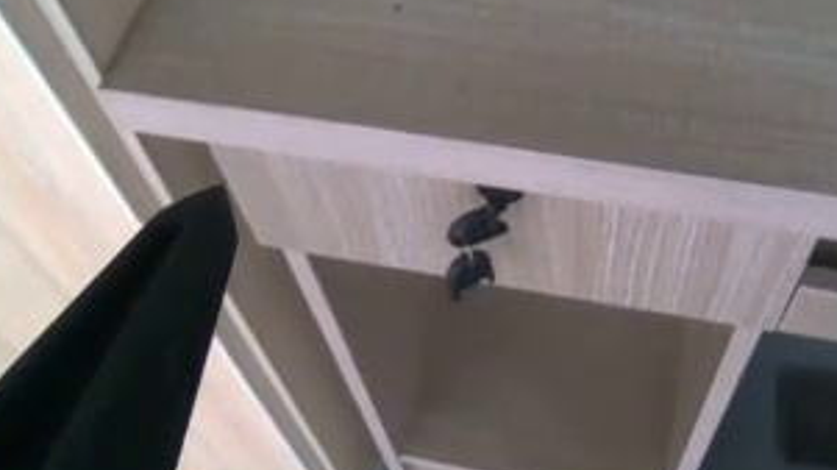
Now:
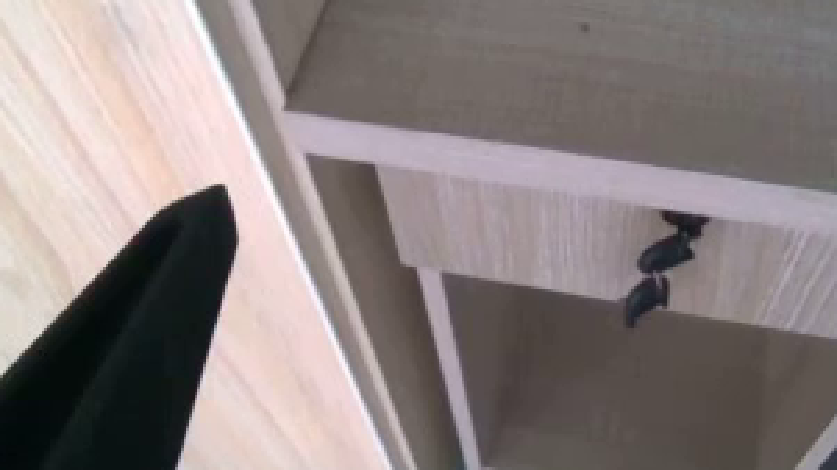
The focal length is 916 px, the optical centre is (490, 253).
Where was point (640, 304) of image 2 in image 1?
[462, 278]
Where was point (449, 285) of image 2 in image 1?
[317, 267]
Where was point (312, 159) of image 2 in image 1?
[144, 138]
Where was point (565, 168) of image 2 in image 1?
[366, 142]
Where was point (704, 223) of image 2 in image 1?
[518, 198]
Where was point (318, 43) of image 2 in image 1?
[142, 22]
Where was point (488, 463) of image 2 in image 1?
[403, 450]
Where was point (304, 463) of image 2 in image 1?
[210, 448]
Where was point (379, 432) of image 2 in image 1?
[271, 415]
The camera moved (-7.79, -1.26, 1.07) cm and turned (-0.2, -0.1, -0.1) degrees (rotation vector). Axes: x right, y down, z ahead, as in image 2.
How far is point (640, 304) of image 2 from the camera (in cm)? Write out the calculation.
Match in image 1: (462, 278)
Lens distortion: small
With the camera's turn undone = (462, 278) rotated by (0.2, 0.1, 0.1) degrees = (464, 275)
Shift in x = 464 - 640 = -176 px
Pixels from centre = 464 - 490 = -26 px
Depth = (focal length · move right - pixels from centre · move ahead) / shift = (916 · (-7.79) - (-26) · 1.07) / (-176) = (-7135.64 - (-27.82)) / (-176) = -7107.82 / (-176) = 40.4 cm
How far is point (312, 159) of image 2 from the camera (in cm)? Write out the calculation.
Match in image 1: (144, 138)
Lens distortion: small
With the camera's turn undone = (144, 138) rotated by (0.2, 0.1, 0.1) degrees = (146, 134)
Shift in x = 146 - 312 = -166 px
Pixels from centre = 146 - 490 = -344 px
Depth = (focal length · move right - pixels from centre · move ahead) / shift = (916 · (-7.79) - (-344) · 1.07) / (-166) = (-7135.64 - (-368.08)) / (-166) = -6767.56 / (-166) = 40.8 cm
